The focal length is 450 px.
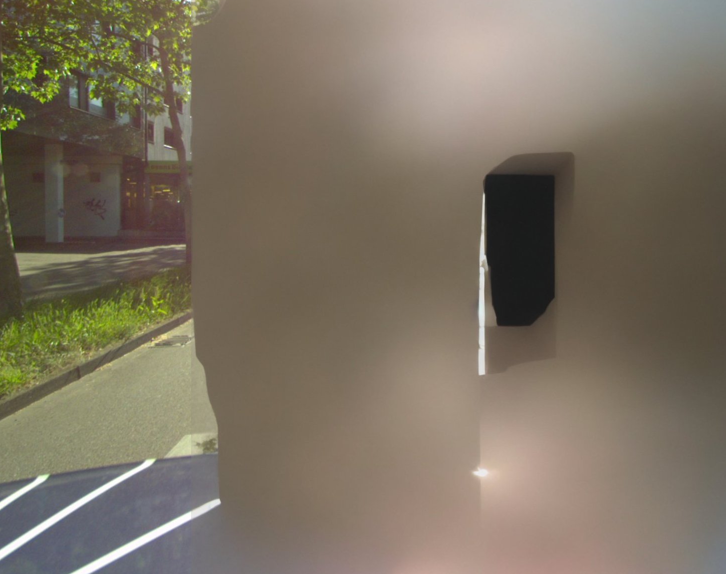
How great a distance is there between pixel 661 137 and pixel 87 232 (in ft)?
163

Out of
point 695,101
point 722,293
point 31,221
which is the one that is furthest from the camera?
point 31,221

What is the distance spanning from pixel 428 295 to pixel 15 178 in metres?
25.3

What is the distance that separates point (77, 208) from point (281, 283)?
1883cm

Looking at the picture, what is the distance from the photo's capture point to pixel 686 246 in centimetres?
780

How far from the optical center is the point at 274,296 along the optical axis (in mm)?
9658

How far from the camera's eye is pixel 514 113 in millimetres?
17593

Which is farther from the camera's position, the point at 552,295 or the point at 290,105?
the point at 290,105

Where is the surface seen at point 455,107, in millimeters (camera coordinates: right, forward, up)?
(4589, 20679, 8661)

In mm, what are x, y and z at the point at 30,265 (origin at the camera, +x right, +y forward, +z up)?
(-9348, 14537, 762)

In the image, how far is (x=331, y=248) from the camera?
67.3ft

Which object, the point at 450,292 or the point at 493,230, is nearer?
the point at 450,292

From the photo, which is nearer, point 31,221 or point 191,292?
point 191,292

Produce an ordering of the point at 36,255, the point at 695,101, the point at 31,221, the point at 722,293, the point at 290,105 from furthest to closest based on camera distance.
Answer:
the point at 31,221 > the point at 695,101 > the point at 36,255 > the point at 290,105 > the point at 722,293

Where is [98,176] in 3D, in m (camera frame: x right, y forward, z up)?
(-13.24, 24.61, 5.75)

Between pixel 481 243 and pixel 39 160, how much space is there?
22426 millimetres

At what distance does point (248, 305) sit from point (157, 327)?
2093 millimetres

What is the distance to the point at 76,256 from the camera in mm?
16791

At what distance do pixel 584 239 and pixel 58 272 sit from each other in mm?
14216

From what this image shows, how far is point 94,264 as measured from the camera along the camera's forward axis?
14633 millimetres

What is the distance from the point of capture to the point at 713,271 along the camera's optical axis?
739 cm

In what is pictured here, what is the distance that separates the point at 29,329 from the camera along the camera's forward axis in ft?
19.8

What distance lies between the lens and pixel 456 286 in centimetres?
851
